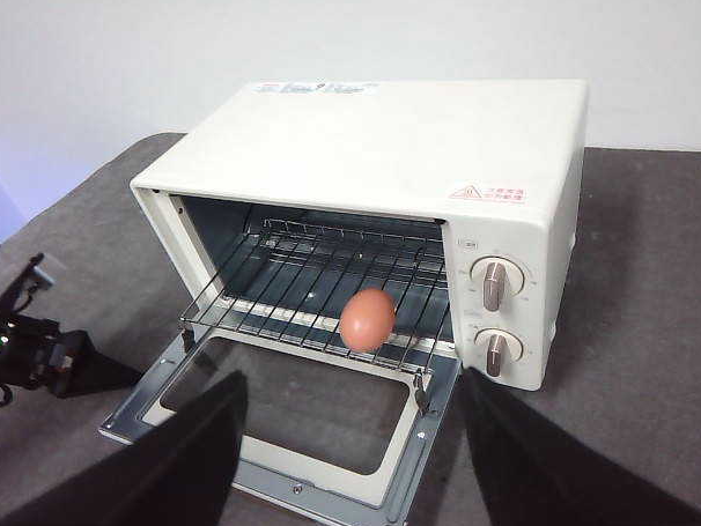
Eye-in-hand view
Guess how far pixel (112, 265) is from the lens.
0.734 meters
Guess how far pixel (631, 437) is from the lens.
0.417 meters
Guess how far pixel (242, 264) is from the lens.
0.591 meters
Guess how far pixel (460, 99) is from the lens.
0.462 meters
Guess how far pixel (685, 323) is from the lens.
0.486 meters
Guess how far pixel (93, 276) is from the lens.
0.723 meters
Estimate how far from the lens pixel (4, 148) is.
1.259 meters
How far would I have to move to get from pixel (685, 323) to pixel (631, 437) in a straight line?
0.140 meters
